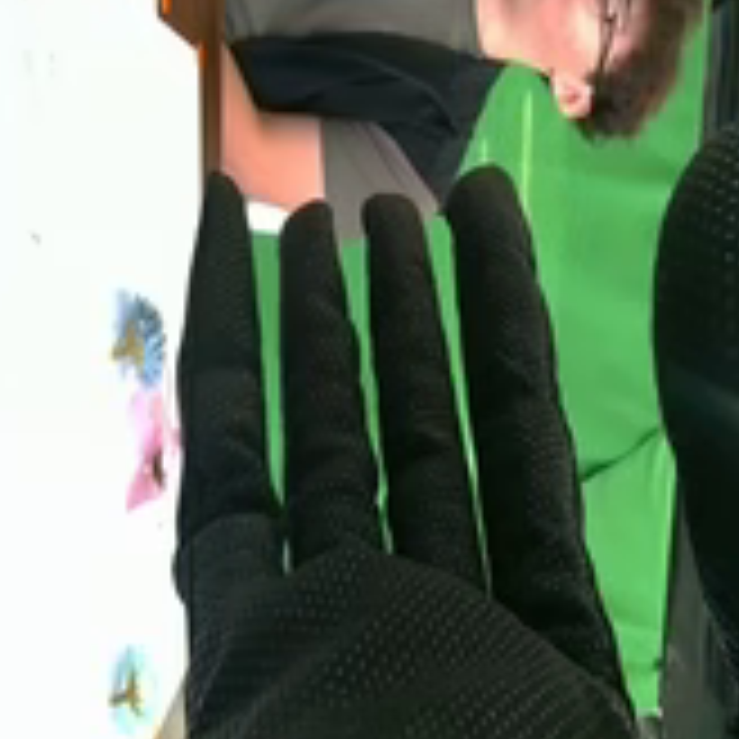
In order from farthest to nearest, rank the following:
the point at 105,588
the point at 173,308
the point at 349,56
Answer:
1. the point at 349,56
2. the point at 173,308
3. the point at 105,588

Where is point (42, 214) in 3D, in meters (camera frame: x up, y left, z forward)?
(0.042, 0.154, 0.242)

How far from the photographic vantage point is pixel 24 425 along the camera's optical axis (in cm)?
23.5

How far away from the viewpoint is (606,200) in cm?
138.8

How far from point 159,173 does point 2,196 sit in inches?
5.78

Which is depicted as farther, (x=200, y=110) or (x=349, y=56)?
(x=349, y=56)

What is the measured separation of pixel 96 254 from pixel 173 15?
5.54 inches

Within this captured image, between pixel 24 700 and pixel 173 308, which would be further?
pixel 173 308

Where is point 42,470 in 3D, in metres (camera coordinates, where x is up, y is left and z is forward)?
(-0.027, 0.156, 0.248)

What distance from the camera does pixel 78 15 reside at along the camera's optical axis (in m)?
0.263

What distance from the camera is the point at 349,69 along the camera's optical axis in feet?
2.375

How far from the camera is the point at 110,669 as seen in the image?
0.313 m

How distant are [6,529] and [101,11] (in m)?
0.163

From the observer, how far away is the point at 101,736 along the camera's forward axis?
1.004ft

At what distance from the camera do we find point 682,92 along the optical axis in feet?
4.537

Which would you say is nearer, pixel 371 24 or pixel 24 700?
pixel 24 700

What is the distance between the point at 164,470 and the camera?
0.355 metres

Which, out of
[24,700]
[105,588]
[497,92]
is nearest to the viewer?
[24,700]

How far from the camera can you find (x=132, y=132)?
320 mm

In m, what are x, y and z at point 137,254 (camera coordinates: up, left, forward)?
(0.042, 0.150, 0.331)

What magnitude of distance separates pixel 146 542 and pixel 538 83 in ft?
4.298

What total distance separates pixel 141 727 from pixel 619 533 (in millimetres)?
1369

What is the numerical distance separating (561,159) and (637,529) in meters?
0.621
